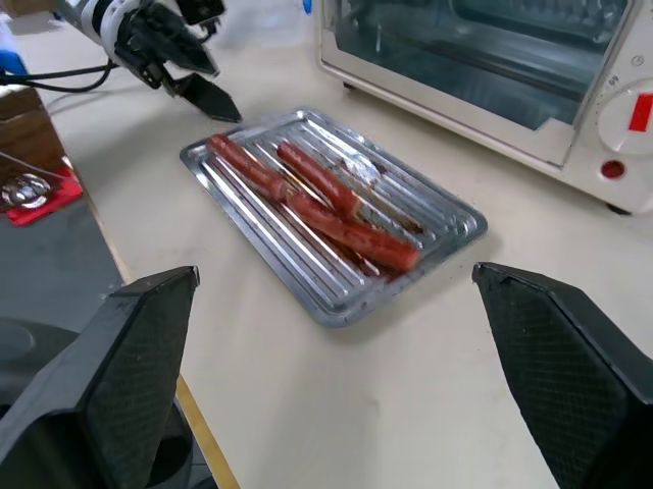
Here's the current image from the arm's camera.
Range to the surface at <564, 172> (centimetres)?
Approximately 29.1 cm.
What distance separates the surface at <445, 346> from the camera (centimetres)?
21.7 cm, roughly.
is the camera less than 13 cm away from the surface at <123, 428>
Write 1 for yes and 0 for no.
1
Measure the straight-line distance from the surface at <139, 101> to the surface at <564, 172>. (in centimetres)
Just about 40.5 cm.
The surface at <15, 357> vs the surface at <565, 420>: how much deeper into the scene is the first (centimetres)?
The surface at <15, 357> is farther by 27.6 cm.
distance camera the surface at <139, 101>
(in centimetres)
The surface at <139, 101> sits about 42.3 cm away.
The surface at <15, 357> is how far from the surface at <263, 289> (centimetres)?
It's about 25.8 cm.
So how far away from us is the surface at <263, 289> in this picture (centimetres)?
Around 24.8 cm.
